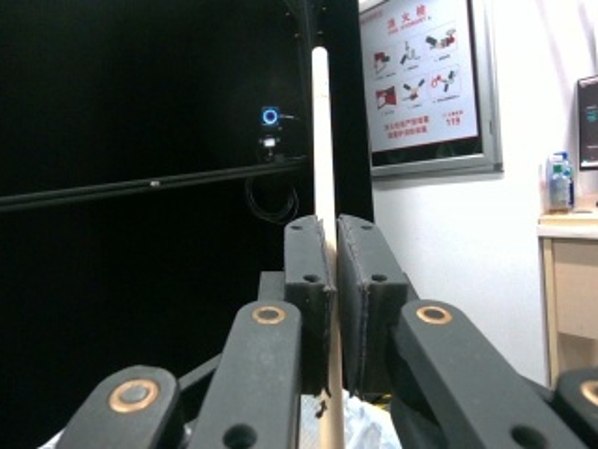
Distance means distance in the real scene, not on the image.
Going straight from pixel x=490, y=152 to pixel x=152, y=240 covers 1.23 metres.
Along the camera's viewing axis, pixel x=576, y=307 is 1.39 metres out.
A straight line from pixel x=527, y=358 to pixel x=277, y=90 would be 1.43 metres long.
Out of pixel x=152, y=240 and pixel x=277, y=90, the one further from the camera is pixel x=277, y=90.
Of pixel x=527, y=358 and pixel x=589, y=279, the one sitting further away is pixel x=527, y=358.
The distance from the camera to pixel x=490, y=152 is 1.45 metres.
